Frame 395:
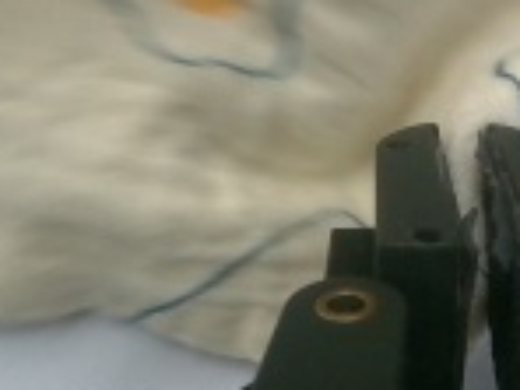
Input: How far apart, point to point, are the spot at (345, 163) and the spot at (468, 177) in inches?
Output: 1.2 inches
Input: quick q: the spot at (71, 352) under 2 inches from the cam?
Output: nope
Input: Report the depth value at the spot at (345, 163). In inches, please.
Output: 5.6 inches
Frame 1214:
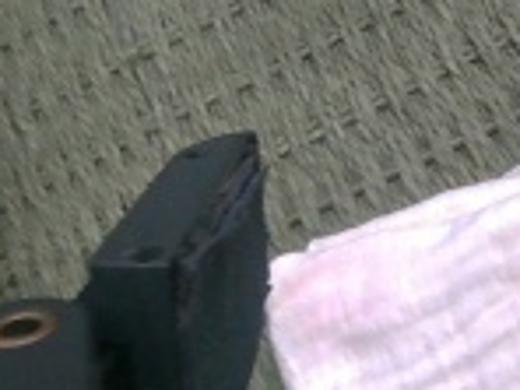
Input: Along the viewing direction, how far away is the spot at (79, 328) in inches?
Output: 3.1 inches
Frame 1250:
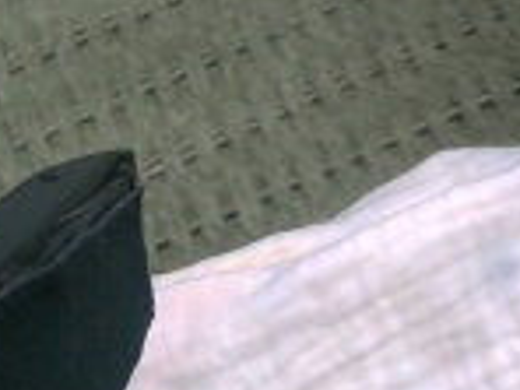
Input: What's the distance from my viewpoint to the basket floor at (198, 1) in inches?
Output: 9.8 inches
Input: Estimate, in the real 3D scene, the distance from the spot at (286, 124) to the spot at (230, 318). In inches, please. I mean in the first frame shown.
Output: 1.5 inches
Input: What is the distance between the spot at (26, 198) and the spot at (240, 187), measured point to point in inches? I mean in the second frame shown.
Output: 6.5 inches
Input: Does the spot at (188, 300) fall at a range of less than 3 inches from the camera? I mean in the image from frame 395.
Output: nope
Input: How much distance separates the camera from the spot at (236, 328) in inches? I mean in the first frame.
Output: 5.1 inches
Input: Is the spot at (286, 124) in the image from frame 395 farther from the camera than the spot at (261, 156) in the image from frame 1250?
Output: nope
